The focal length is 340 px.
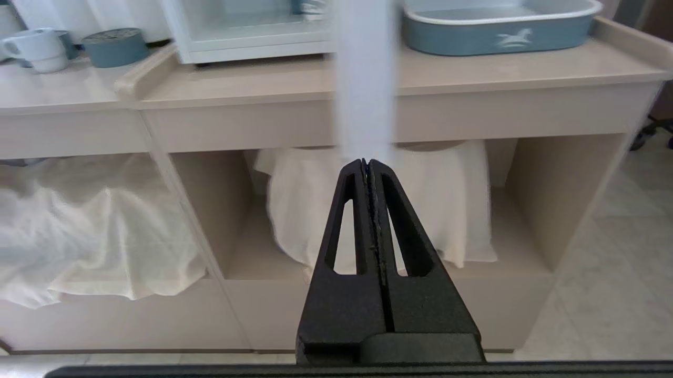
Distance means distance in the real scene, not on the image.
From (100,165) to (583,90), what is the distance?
1103 millimetres

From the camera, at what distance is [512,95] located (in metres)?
0.526

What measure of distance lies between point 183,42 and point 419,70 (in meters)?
0.420

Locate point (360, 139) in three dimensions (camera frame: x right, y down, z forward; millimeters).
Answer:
(19, -43, 298)

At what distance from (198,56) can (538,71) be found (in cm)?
58.1

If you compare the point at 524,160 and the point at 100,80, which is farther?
the point at 524,160

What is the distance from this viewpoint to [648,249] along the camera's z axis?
1273 millimetres

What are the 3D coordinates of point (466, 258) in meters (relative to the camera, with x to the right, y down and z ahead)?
(0.314, 0.173, 0.839)

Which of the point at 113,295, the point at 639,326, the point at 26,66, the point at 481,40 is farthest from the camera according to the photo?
the point at 639,326

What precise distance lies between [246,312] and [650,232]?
1531mm

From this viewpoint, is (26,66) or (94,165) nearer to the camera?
(26,66)

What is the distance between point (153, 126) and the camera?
1.915ft

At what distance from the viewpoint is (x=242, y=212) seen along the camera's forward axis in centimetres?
98.3

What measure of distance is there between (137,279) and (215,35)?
0.628 meters

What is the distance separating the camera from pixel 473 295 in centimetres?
86.5

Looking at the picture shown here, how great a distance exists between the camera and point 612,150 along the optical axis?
24.27 inches

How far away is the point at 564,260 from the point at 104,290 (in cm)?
113.1

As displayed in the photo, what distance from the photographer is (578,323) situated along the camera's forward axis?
1.100 m

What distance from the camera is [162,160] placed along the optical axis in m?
0.634

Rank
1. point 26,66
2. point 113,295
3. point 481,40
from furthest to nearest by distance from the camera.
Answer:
point 113,295
point 26,66
point 481,40

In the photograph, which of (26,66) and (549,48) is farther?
(26,66)

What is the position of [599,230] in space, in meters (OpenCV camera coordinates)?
(1.040, 0.169, 1.352)

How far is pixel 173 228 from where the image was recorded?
85.3cm
